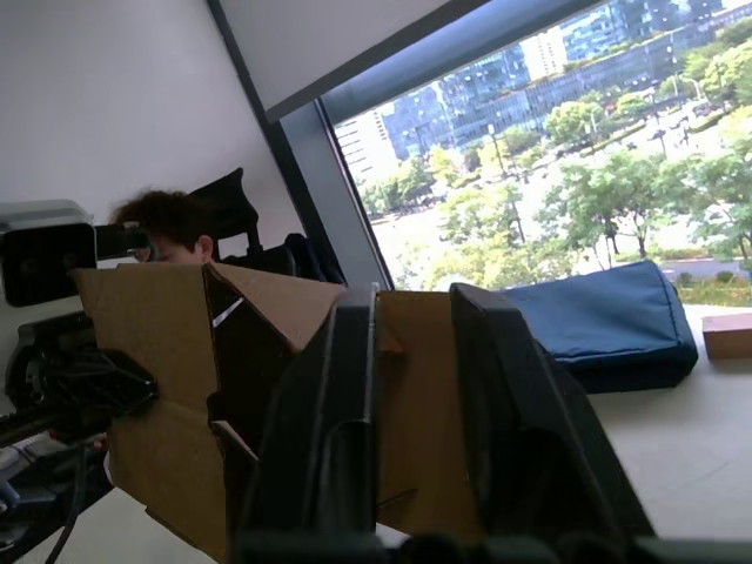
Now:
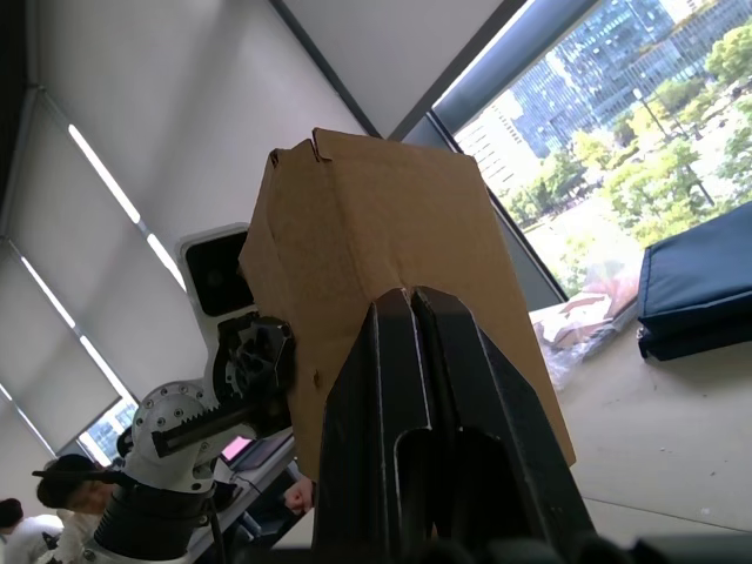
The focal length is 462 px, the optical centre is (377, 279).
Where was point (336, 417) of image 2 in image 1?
on the gripper
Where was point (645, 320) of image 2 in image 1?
hidden
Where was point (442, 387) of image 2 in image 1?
on the gripper
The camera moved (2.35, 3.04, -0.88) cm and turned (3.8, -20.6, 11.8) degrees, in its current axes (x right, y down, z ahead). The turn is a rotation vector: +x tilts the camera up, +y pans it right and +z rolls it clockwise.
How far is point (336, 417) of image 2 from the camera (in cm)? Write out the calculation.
Match in image 1: it moves with the camera, so can't triangulate
Estimated depth ~ 6.4 cm
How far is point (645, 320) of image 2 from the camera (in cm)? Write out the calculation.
Match in image 1: hidden, so can't triangulate
Estimated depth ~ 45.6 cm
